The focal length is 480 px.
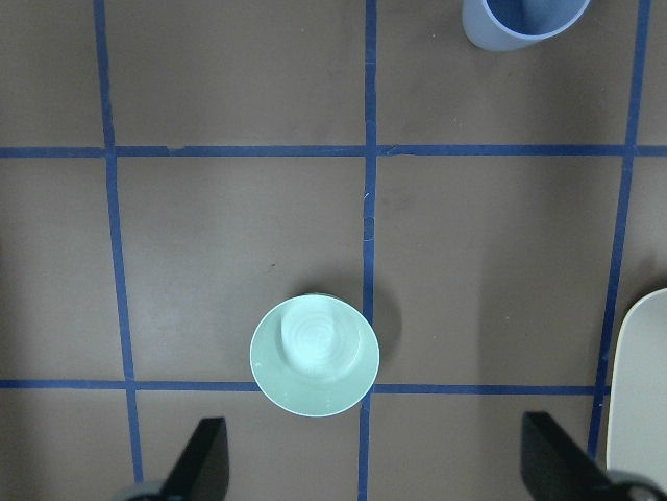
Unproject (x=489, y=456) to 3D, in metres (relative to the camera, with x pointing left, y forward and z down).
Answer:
(-0.162, 0.510, 0.217)

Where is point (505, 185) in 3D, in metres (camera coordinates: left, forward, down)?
(-0.159, 0.453, -0.061)

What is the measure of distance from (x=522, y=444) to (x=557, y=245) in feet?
1.178

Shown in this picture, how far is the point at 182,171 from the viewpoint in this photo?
0.459 m

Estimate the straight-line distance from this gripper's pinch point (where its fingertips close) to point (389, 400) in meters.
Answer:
0.356

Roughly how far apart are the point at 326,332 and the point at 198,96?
25.5 cm

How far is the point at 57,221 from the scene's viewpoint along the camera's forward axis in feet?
1.548

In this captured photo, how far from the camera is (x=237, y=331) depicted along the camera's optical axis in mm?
490

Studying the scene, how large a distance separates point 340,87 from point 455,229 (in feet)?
0.558

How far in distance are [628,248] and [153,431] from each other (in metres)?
0.515

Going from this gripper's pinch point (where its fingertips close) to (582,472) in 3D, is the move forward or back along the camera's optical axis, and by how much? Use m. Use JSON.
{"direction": "back", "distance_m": 0.049}

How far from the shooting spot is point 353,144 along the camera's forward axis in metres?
0.449

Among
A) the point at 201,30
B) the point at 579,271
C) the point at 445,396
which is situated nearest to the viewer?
the point at 201,30

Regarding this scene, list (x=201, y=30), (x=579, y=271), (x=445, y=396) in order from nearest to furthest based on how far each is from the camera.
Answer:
(x=201, y=30) → (x=579, y=271) → (x=445, y=396)

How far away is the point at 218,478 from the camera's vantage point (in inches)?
5.30

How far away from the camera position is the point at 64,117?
1.481 ft

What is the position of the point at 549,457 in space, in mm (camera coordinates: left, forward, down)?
(-56, 126, 54)

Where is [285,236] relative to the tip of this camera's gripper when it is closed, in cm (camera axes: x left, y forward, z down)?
(6.1, 30.8, -7.1)

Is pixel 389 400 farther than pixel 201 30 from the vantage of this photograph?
Yes

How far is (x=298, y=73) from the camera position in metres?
0.438

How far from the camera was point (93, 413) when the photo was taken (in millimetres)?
513

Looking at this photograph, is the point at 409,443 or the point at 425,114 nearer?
the point at 425,114

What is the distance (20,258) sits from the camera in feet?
1.576

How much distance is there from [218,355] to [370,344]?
0.518 feet

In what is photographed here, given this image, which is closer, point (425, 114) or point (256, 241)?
point (425, 114)

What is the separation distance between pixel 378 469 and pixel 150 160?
391mm

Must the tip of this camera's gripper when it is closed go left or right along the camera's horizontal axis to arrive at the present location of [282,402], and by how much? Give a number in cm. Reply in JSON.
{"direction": "left", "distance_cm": 6.2}
